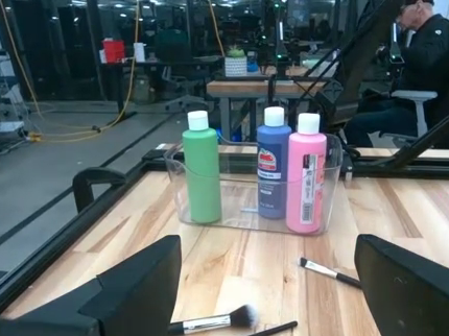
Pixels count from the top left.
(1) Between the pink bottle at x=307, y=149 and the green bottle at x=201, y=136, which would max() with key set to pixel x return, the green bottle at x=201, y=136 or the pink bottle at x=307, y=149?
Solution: the pink bottle
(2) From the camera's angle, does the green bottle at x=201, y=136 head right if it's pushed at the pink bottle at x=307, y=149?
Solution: yes
